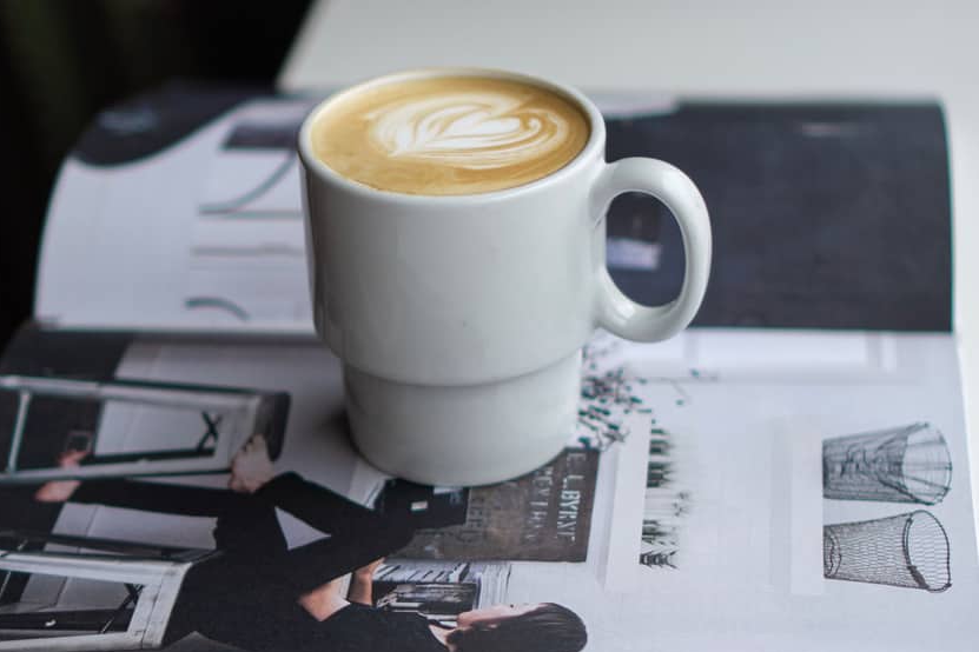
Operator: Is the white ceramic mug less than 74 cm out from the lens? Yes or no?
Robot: yes
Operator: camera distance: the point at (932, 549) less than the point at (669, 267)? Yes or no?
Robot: yes
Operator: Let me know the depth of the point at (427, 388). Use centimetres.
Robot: 49 cm
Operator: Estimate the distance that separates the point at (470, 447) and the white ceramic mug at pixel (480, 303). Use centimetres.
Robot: 5 cm
